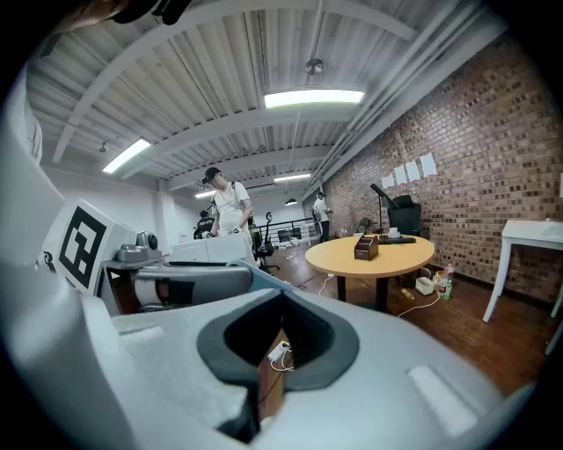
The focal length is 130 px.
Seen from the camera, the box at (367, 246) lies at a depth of 0.729 meters.
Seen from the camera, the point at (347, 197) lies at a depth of 3.650 meters.
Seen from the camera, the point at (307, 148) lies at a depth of 3.358 meters.
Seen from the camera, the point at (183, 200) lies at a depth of 4.207 meters.
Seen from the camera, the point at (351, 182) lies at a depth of 3.295 meters.
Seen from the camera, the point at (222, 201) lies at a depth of 1.414 meters.
